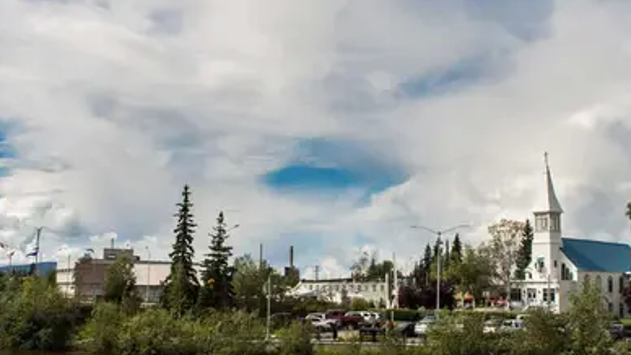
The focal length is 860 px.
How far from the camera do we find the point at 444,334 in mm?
59729

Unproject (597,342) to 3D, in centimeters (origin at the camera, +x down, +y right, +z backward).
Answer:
(1102, 1879, -5646)

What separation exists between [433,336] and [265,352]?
15.0 meters

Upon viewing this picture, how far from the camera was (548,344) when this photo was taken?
2274 inches

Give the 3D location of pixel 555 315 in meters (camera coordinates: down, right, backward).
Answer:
(9.58, 16.68, -59.13)

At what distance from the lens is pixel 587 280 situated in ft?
192

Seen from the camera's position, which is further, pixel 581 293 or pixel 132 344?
pixel 132 344

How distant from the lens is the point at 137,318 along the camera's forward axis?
76.4 m

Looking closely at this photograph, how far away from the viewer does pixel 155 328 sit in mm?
74566

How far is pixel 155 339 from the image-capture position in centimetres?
7374

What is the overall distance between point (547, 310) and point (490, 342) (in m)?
4.87

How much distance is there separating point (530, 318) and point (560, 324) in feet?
6.57

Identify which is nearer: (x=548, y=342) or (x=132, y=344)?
(x=548, y=342)

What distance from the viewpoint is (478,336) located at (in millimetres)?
59433

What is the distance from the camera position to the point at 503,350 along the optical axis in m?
58.7

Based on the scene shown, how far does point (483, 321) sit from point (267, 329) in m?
20.3

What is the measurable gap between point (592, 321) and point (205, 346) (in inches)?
1232

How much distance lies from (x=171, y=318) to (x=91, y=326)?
9373mm

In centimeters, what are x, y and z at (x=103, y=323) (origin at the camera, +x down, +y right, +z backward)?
(1311, -1900, -7876)

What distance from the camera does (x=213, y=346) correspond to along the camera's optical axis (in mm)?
70106
